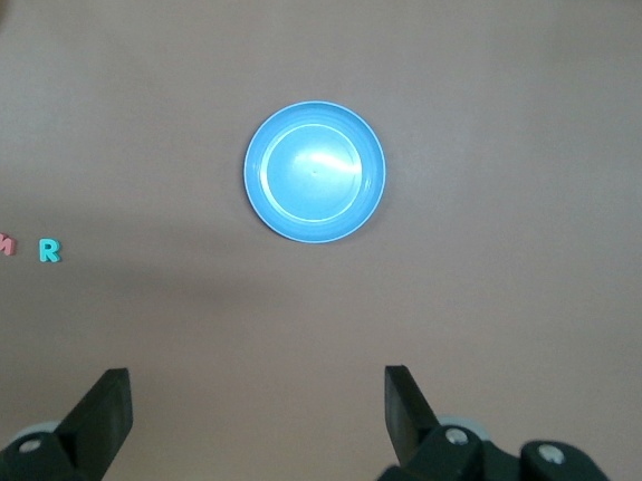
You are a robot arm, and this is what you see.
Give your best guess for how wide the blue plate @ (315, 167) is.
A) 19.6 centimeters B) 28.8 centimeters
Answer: A
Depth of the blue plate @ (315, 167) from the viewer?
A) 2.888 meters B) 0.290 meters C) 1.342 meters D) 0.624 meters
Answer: D
